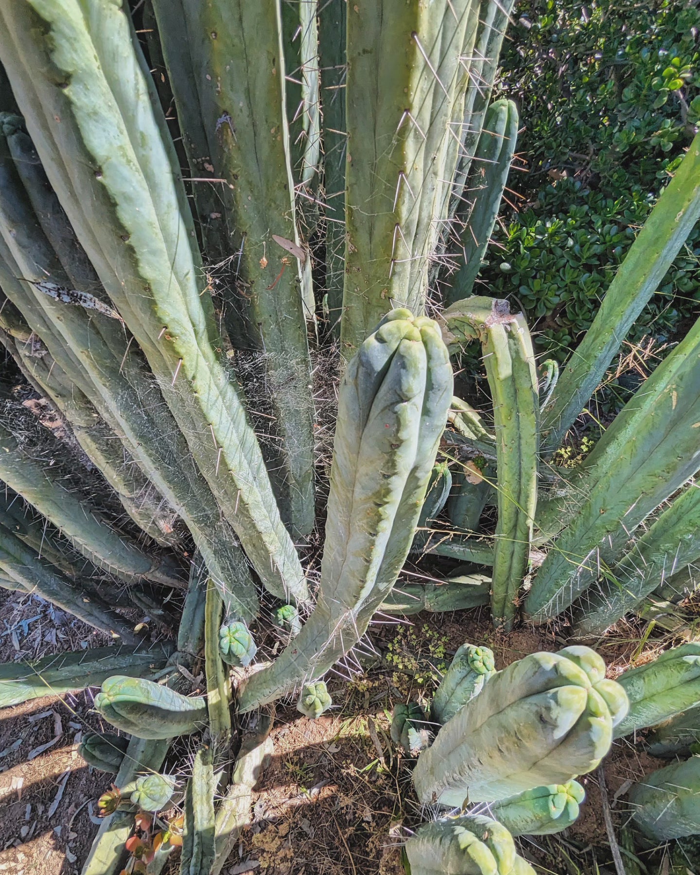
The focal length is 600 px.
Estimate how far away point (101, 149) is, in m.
0.550
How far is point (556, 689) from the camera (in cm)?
57.7
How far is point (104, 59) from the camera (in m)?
0.538
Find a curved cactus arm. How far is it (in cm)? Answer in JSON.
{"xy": [365, 505], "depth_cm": 65.0}
